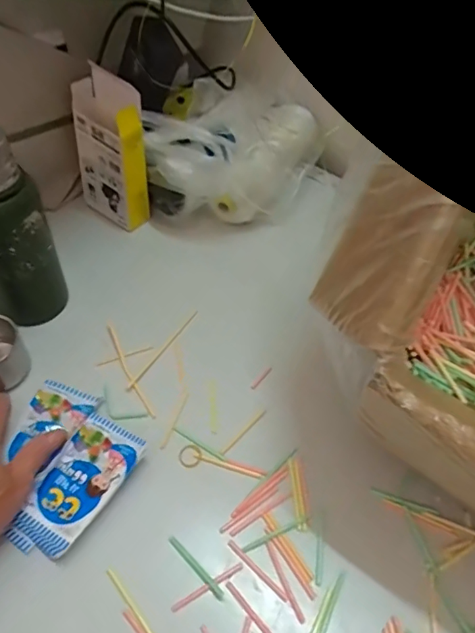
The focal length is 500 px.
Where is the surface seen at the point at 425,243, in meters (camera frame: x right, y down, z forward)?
(0.108, -0.042, 0.290)

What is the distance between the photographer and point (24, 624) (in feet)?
1.279

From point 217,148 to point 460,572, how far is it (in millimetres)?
474

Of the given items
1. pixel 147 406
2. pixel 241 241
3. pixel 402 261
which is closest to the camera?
pixel 402 261

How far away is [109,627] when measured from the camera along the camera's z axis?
406 millimetres

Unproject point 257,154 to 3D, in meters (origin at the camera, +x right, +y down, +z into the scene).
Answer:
(0.024, -0.194, 0.604)

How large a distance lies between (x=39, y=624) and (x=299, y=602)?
0.670 ft

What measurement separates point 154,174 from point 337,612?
48.0 centimetres

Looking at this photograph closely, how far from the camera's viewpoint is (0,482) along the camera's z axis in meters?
0.373

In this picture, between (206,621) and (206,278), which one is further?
(206,278)

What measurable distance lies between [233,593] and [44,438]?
204 millimetres

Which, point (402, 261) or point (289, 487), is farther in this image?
point (289, 487)

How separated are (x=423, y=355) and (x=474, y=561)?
172mm

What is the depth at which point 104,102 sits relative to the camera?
61.1 cm

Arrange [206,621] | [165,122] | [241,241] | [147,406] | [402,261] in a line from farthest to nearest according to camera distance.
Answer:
1. [241,241]
2. [165,122]
3. [147,406]
4. [206,621]
5. [402,261]

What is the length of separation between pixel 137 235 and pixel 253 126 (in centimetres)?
19.9

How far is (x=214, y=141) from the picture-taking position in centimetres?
56.6

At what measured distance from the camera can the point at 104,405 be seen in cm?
47.6

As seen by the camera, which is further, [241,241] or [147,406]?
[241,241]

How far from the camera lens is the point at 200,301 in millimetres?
654

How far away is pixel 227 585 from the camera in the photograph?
15.34 inches

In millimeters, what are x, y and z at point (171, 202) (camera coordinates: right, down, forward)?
(-82, -142, 626)

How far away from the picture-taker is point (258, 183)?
0.633 m
